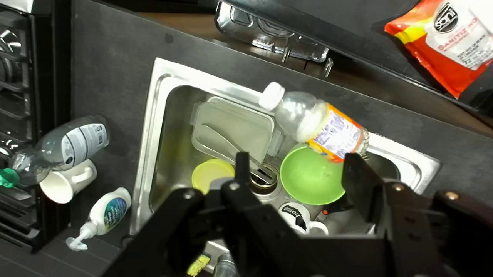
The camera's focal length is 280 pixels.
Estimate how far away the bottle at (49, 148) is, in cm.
50.3
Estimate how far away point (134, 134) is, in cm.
64.3
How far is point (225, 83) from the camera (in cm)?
53.1
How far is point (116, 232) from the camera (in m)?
0.809
